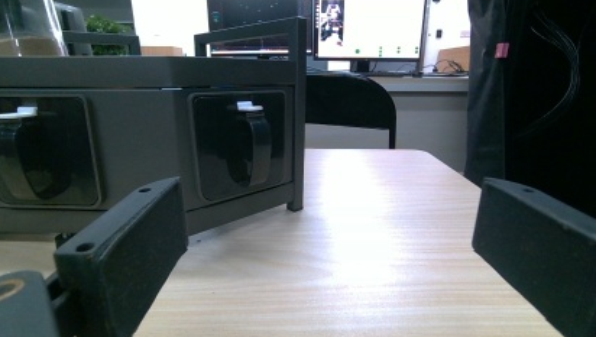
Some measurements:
How far is it from the surface at <524, 114> over to the surface at <562, 320>? Answer in a sentence.
=> The direct distance between the surface at <524, 114> and the surface at <562, 320> works out to 142.1 centimetres.
Please verify whether the lens is less than 210 centimetres from the surface at <524, 114>.
=> Yes
depth from camera for the surface at <562, 320>
Answer in a sentence.
=> The surface at <562, 320> has a depth from the camera of 7.1 centimetres.
